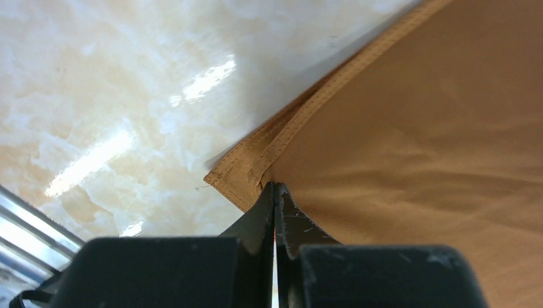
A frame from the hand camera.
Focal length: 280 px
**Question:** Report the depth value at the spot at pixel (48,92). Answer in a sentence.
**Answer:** The spot at pixel (48,92) sits 15.3 cm from the camera.

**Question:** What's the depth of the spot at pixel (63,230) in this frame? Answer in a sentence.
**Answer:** The camera is separated from the spot at pixel (63,230) by 21.0 cm.

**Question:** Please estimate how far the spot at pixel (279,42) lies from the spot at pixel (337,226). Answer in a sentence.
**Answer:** From the spot at pixel (279,42) to the spot at pixel (337,226) it is 13.6 cm.

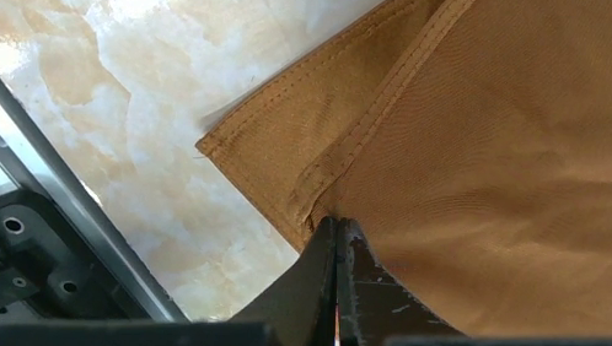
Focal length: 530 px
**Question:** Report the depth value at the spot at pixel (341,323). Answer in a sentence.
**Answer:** The spot at pixel (341,323) sits 7.9 cm from the camera.

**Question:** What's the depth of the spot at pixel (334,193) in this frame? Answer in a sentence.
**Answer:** The camera is separated from the spot at pixel (334,193) by 20.5 cm.

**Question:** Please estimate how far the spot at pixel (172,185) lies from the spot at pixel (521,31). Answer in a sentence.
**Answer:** From the spot at pixel (172,185) to the spot at pixel (521,31) it is 15.2 cm.

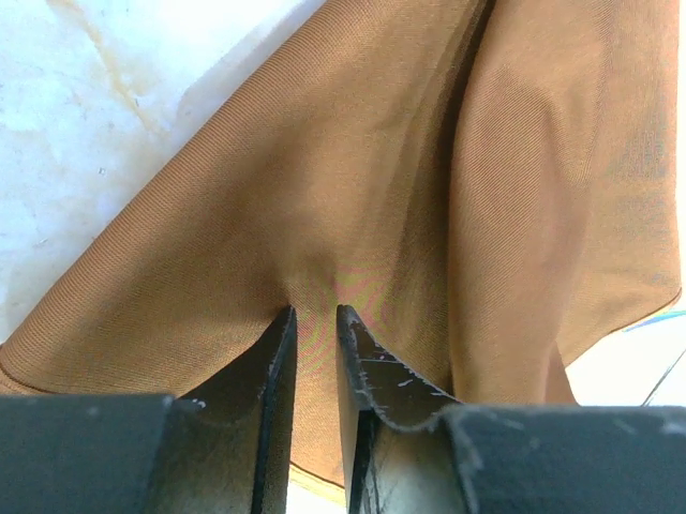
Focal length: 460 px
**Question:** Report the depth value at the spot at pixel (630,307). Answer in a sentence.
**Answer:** The spot at pixel (630,307) sits 29.2 cm from the camera.

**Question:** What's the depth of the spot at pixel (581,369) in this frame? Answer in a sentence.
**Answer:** The camera is separated from the spot at pixel (581,369) by 31.9 cm.

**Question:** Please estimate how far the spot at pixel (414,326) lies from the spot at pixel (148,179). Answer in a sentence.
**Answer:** From the spot at pixel (414,326) to the spot at pixel (148,179) it is 11.8 cm.

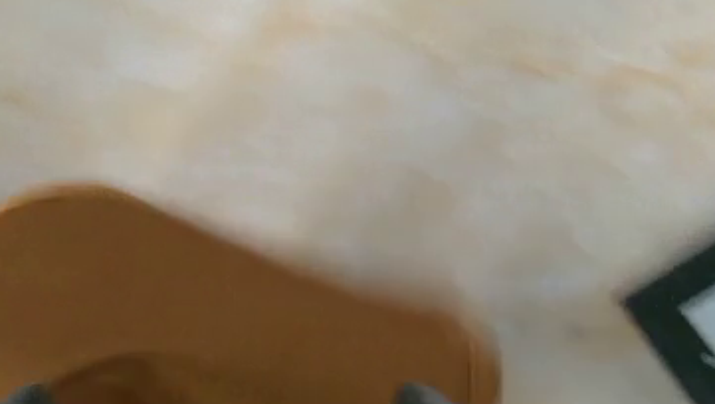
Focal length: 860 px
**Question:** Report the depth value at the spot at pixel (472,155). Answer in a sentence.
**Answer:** The spot at pixel (472,155) sits 36.3 cm from the camera.

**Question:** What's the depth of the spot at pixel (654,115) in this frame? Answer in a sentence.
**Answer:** The camera is separated from the spot at pixel (654,115) by 34.4 cm.

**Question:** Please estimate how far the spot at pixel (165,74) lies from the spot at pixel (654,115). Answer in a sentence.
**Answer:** From the spot at pixel (165,74) to the spot at pixel (654,115) it is 22.4 cm.

